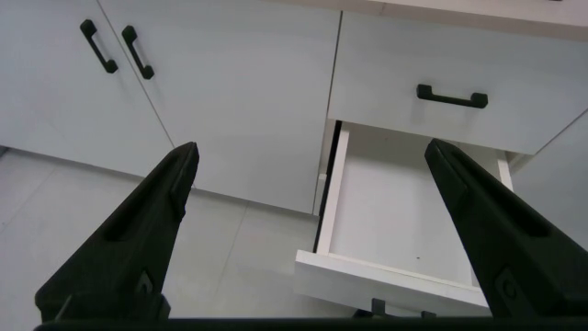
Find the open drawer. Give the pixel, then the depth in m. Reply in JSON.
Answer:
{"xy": [403, 229], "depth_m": 0.646}

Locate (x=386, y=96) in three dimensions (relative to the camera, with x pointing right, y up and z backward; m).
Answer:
(0.158, 0.123, -0.509)

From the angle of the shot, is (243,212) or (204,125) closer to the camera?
(204,125)

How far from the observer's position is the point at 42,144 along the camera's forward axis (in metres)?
0.977

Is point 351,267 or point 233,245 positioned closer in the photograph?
point 351,267

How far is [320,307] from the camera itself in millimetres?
884

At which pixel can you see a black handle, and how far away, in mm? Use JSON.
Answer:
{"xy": [451, 97], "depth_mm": 482}

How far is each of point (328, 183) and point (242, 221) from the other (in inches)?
17.38

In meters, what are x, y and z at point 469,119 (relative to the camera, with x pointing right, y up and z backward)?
(0.301, 0.083, -0.511)

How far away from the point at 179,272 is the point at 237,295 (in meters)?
0.193

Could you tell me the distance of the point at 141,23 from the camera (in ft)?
1.669

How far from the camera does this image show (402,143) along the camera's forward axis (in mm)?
769

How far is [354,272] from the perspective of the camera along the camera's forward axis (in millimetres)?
432

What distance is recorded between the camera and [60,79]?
26.92 inches

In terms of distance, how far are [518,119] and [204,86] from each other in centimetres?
55.6

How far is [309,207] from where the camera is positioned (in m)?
0.893

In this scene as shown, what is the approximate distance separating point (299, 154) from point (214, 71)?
25.9 centimetres

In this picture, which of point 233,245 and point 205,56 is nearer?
point 205,56

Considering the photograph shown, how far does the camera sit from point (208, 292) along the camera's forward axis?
892mm
